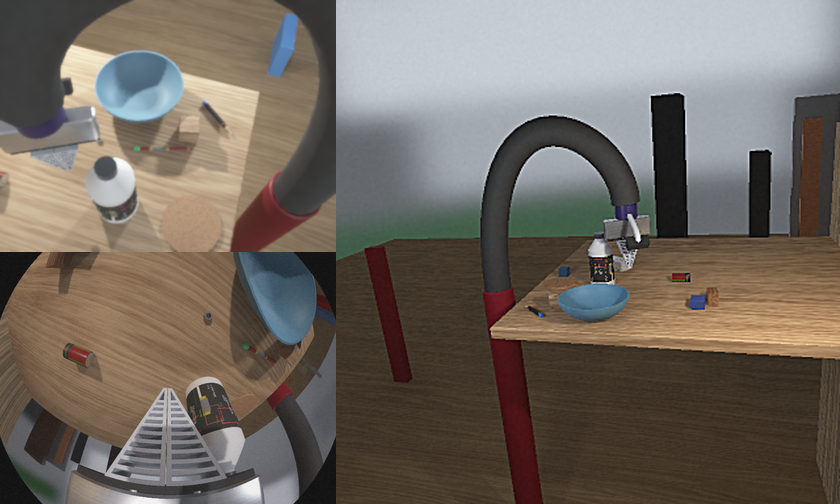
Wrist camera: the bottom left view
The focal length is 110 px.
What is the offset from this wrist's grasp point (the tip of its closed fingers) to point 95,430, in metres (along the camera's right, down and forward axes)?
(-0.281, 0.188, 0.220)

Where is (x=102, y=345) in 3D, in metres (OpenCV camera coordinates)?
(-0.094, -0.047, 0.137)

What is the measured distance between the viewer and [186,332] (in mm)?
128

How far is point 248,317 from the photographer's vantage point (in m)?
0.11

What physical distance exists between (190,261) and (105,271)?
100 mm

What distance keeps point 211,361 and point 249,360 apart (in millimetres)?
72

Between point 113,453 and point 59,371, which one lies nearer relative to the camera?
point 59,371

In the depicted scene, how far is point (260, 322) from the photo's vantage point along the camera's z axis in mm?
108

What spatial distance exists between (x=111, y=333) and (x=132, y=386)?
96mm

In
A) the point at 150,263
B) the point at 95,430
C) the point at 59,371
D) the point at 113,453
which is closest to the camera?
the point at 150,263

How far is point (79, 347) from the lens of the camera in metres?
0.12

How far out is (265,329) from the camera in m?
0.11

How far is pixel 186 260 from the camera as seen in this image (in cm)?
7.1

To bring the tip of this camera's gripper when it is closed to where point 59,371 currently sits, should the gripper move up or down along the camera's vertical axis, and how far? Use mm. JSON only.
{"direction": "up", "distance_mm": 30}

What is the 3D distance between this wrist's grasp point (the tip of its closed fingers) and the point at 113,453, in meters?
1.88

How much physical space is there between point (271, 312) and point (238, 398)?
179 mm

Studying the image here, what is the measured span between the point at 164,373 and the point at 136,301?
108 millimetres

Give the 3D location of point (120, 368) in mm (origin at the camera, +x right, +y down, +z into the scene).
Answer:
(-74, -15, 161)

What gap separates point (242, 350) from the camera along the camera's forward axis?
138mm

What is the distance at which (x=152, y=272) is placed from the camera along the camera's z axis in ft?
0.27

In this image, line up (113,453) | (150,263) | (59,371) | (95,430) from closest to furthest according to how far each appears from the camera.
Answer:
(150,263), (59,371), (95,430), (113,453)

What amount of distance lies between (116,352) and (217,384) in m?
0.16

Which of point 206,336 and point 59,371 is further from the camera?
point 59,371

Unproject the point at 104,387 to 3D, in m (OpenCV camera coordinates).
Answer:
(-0.121, 0.018, 0.187)

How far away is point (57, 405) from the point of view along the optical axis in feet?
0.84

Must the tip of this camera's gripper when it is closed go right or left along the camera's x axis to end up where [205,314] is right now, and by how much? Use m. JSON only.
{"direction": "right", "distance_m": 0.043}

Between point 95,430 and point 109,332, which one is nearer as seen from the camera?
point 109,332
